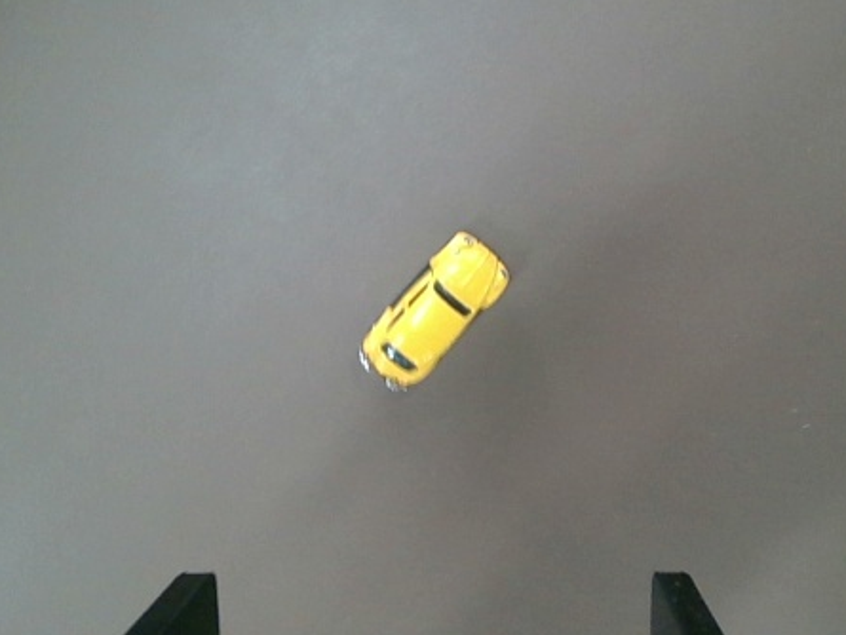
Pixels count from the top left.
In the camera picture, the jaws need to travel toward the yellow beetle car by going up.
